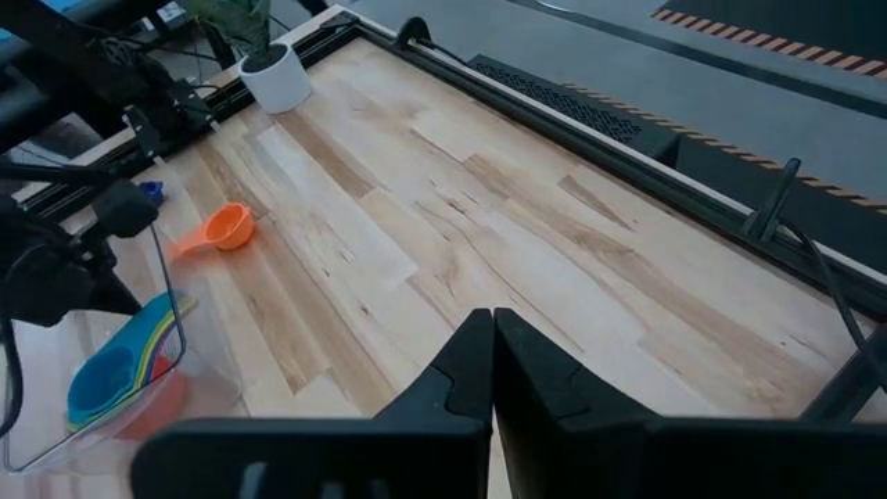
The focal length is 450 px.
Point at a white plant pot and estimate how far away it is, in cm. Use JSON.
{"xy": [279, 85], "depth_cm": 73.0}
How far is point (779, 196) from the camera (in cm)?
39.8
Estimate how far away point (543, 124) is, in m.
0.568
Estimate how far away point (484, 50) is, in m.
2.599
